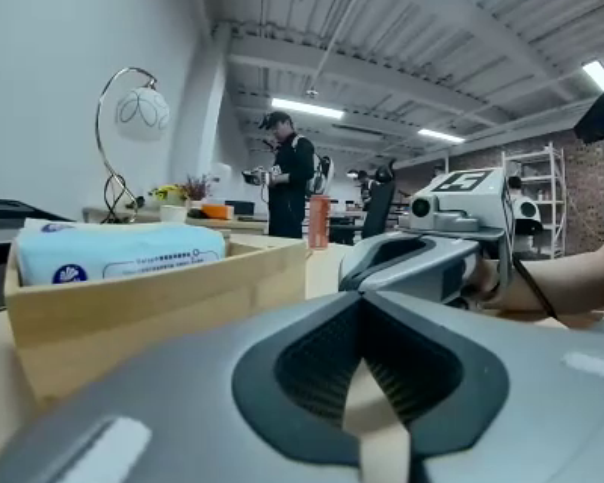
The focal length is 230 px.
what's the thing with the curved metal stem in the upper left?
it's a lamp with a round white patterned shade.

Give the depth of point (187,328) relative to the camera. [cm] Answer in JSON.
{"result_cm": 14.6}

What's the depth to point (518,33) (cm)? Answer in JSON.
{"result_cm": 107.1}

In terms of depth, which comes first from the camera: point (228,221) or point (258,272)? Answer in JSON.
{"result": "point (258,272)"}

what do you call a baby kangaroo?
a joey

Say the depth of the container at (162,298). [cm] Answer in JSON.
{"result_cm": 12.3}

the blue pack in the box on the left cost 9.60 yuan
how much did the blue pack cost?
it cost 9.60 yuan.

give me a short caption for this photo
a gripper's view across a table in a bright workshop, with someone in dark clothes standing in the background.

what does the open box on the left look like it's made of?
light wood

